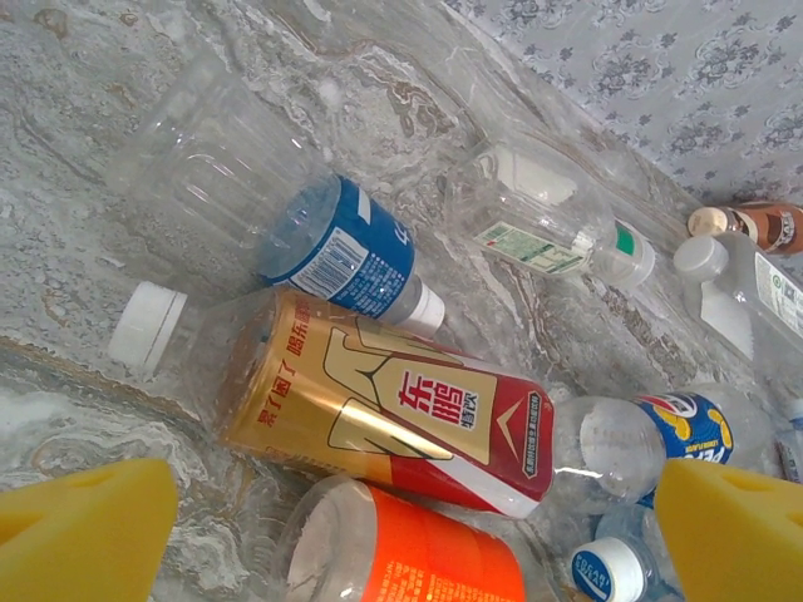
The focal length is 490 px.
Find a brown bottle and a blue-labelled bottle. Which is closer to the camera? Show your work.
Brown bottle: pixel (773, 225), depth ≈ 50.6 cm
Blue-labelled bottle: pixel (213, 156), depth ≈ 24.9 cm
Comparison: 24.9 < 50.6
Closer to the camera: blue-labelled bottle
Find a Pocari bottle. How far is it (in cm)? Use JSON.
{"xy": [625, 565], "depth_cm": 24.6}
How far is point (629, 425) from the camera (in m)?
0.274
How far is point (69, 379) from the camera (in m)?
0.187
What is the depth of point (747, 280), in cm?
42.4
